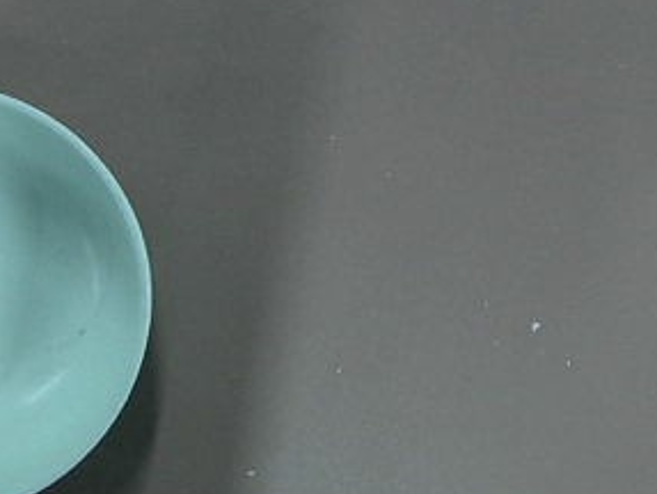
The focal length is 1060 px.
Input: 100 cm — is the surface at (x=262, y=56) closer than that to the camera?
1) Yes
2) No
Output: 1) Yes
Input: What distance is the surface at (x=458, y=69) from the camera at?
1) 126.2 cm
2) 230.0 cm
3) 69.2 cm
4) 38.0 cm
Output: 4) 38.0 cm
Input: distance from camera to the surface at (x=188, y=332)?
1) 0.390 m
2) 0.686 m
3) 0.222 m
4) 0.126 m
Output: 1) 0.390 m
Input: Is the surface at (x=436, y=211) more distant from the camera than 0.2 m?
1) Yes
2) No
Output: 1) Yes
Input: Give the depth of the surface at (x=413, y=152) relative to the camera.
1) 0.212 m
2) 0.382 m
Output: 2) 0.382 m
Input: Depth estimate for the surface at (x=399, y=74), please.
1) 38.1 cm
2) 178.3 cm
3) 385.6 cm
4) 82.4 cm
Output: 1) 38.1 cm
